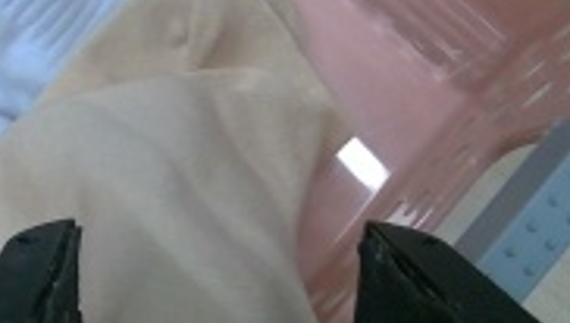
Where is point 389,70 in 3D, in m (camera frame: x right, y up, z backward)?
(0.030, 0.026, -0.215)

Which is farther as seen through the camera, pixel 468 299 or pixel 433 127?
pixel 433 127

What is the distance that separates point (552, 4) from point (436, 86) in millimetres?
35

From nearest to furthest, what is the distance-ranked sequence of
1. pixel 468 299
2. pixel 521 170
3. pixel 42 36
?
1. pixel 468 299
2. pixel 521 170
3. pixel 42 36

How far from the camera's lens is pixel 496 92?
200 millimetres

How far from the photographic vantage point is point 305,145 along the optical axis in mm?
169

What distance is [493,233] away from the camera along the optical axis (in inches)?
4.93

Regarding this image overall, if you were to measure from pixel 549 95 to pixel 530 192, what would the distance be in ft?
0.13

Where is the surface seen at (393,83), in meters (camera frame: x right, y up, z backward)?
(0.031, 0.023, -0.214)

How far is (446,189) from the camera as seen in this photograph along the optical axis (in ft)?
0.54

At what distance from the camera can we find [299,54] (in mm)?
195

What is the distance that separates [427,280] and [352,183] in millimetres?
121

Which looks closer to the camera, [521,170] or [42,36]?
[521,170]

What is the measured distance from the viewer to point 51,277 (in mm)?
79

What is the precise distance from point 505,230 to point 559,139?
24 millimetres

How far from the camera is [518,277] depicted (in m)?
0.12

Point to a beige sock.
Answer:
[170,199]

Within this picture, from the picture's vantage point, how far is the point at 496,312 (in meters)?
0.08
